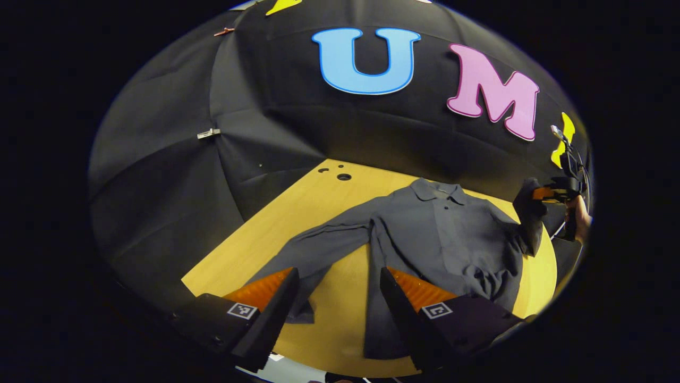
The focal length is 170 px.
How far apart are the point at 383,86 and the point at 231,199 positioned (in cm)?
77.1

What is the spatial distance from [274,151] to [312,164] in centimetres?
18.2

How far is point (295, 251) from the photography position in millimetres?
333

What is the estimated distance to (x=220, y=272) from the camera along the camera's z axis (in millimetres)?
267

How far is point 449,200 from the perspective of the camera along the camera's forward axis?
47.9 centimetres

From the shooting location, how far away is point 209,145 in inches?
20.36

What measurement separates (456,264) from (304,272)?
1.042 feet

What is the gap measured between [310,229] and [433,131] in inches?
19.26

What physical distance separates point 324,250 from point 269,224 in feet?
0.590

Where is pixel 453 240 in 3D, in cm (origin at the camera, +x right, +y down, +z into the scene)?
(28.4, 12.5, 34.0)

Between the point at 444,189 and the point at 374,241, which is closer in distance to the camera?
the point at 374,241

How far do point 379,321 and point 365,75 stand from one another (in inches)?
26.26

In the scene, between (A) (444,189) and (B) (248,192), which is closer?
(A) (444,189)

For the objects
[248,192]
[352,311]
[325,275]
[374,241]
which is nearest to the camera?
[352,311]

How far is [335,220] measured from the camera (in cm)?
40.7

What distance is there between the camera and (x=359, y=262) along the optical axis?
0.319 m

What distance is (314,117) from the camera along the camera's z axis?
22.77 inches

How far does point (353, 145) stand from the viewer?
0.628m

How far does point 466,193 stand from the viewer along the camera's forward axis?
20.24 inches

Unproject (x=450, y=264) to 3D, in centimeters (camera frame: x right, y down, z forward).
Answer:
(23.7, 16.7, 27.8)

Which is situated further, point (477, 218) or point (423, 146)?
point (423, 146)

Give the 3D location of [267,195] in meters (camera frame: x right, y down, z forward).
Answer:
(-0.342, -0.001, 0.757)

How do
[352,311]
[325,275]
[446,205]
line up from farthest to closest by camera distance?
1. [446,205]
2. [325,275]
3. [352,311]
